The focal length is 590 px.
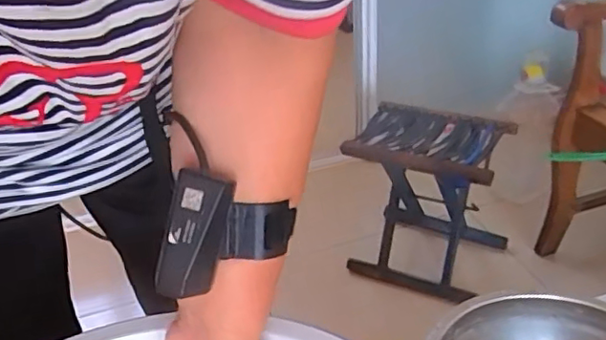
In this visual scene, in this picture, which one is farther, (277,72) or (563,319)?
(563,319)

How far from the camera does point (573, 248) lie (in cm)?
126.9

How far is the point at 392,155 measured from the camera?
3.744 ft

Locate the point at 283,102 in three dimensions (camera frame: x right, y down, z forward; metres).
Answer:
(-0.012, -0.041, 0.355)

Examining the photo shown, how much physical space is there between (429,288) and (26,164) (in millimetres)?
926

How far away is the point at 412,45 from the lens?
2.163 metres

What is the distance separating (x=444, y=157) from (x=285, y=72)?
85.3 cm

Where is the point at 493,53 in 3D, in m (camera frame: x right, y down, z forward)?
(0.629, -0.386, 1.950)

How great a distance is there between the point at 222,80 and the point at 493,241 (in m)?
1.138

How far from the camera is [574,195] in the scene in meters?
1.246

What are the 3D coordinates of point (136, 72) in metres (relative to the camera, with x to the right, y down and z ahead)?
(-0.080, -0.047, 0.285)

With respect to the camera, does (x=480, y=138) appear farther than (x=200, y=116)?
Yes

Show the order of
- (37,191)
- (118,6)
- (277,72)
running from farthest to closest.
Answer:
(37,191)
(277,72)
(118,6)

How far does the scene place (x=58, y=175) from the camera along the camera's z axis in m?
0.491

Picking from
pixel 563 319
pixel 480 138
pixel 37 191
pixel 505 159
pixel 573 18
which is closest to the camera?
pixel 37 191

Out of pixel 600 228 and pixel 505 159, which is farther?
pixel 505 159

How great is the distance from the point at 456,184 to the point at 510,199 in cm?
31.5

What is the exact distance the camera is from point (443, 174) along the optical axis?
1099 mm

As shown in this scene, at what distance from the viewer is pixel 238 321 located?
0.382m

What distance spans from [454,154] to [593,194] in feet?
1.120

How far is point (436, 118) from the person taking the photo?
125.9 cm

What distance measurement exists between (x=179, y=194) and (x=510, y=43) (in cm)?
178.2

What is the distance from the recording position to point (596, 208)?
1235mm
